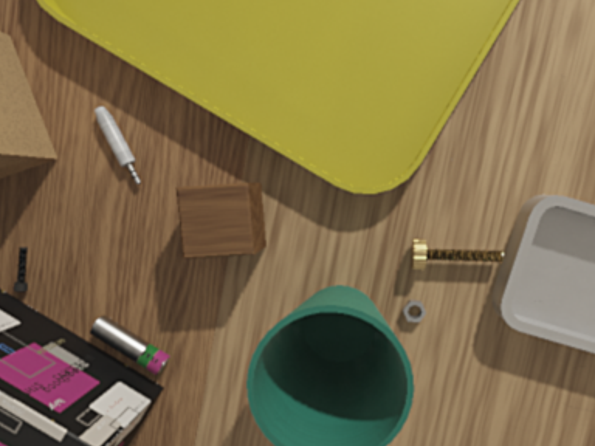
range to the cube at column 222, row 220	11.6 inches
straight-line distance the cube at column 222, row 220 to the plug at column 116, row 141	3.6 inches
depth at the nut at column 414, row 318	12.6 inches
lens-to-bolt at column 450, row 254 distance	12.0 inches
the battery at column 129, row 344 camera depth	13.2 inches
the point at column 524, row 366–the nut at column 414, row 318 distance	3.2 inches
